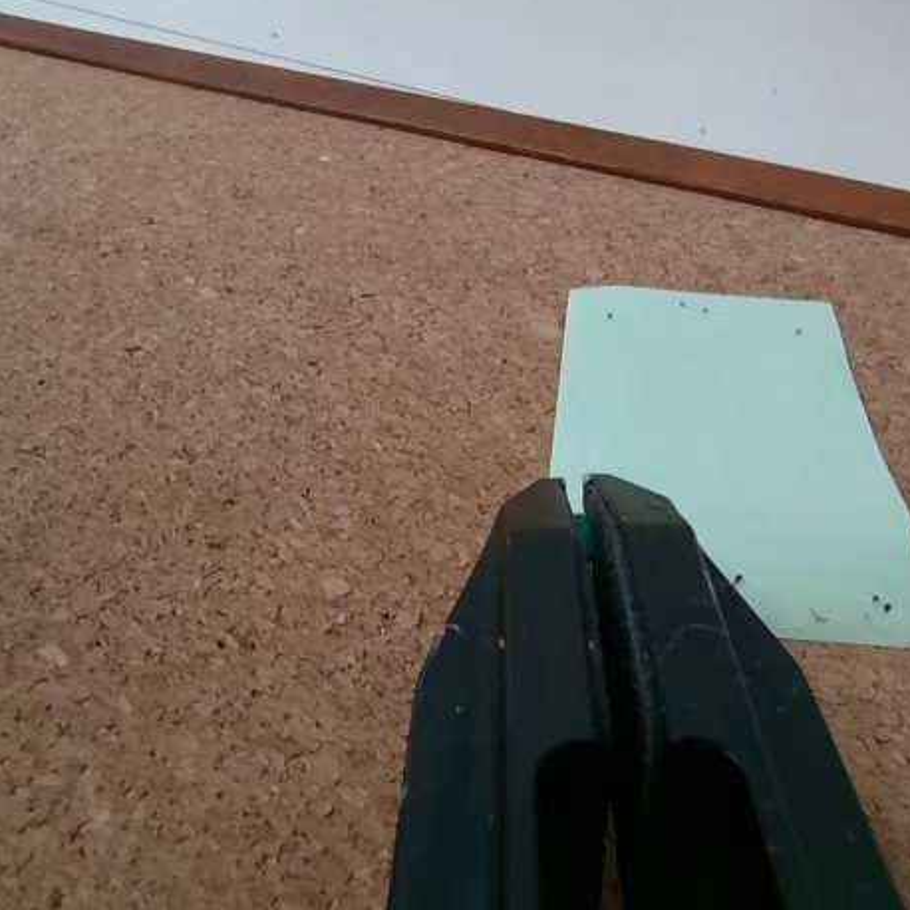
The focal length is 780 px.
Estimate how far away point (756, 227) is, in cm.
17.6
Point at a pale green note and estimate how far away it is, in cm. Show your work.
Pixel: (716, 402)
Opposite edges: (552, 450), (891, 477)
Size in pixels = √((891 - 552)² + (477 - 450)²) = 340 px
True size ≈ 5.4 cm
Distance = focal length × true size / size in pixels = 780 × 5.4 / 340 = 12.4 cm
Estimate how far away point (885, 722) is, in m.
0.095
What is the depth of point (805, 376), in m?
0.140
